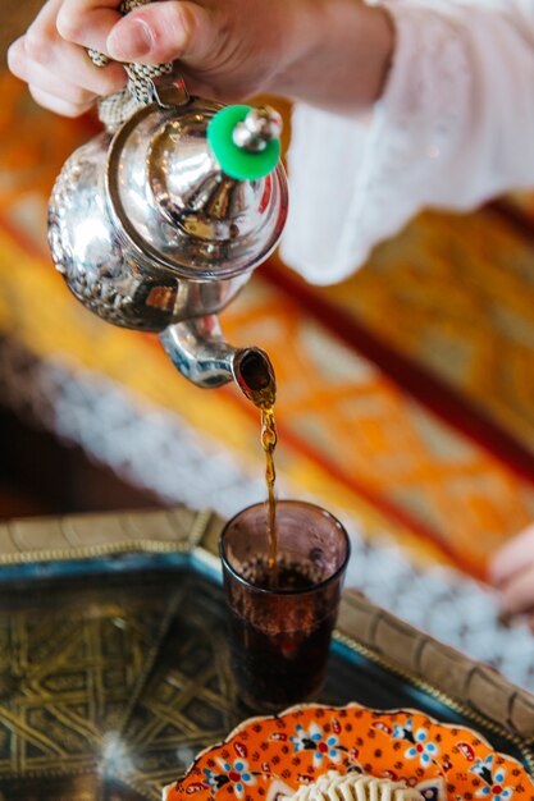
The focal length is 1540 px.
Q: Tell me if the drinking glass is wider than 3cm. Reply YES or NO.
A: YES
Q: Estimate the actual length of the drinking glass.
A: approximately 9.7cm
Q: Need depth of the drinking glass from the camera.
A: approximately 67.8cm
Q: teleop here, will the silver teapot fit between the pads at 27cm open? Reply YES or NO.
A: YES
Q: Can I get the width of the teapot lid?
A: approximately 7.7cm
